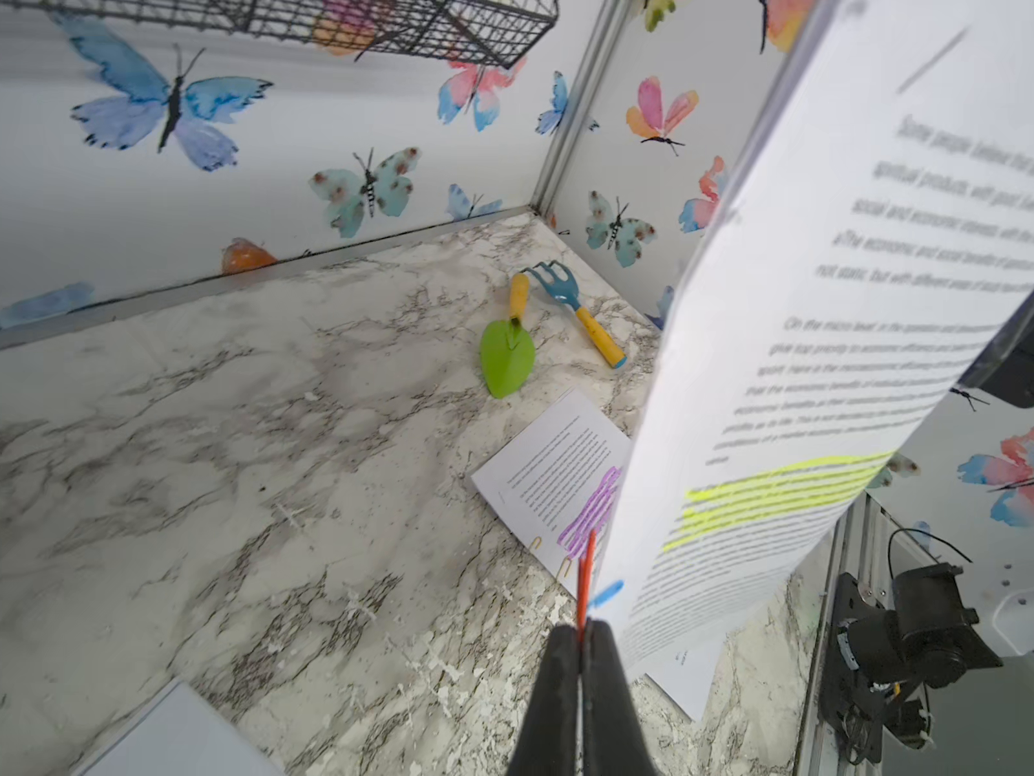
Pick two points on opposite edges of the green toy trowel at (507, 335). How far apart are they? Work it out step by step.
Physical size ≈ 6.2 cm
Endpoints: (482, 338), (529, 334)
Size in the image = √((529 − 482)² + (338 − 334)²) = 47 px
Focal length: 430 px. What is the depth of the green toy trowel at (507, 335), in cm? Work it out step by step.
Depth = focal length × physical size ÷ size in the image = 430 × 6.2 ÷ 47 = 56.7 cm
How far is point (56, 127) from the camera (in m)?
0.310
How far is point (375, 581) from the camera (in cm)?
34.9
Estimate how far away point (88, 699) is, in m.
0.251
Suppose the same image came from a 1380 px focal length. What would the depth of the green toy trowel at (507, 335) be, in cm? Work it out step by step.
Depth = focal length × physical size ÷ size in the image = 1380 × 6.2 ÷ 47 = 182.0 cm
